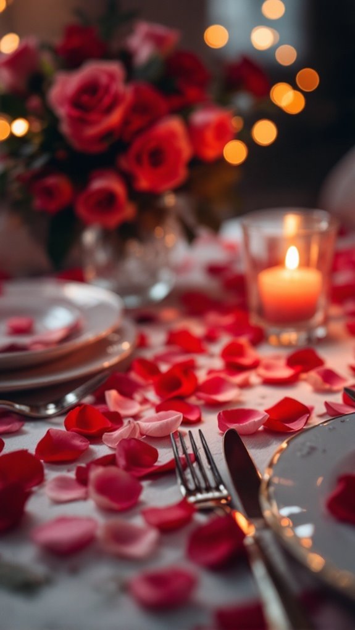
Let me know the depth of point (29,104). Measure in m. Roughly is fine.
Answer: 0.79 m
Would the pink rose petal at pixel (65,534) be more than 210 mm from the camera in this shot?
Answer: yes
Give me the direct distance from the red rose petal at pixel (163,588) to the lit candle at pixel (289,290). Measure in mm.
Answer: 295 mm
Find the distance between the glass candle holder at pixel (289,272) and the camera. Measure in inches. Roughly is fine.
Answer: 28 in
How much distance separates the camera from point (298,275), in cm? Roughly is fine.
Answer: 71 cm
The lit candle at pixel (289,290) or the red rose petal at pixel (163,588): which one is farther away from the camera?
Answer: the lit candle
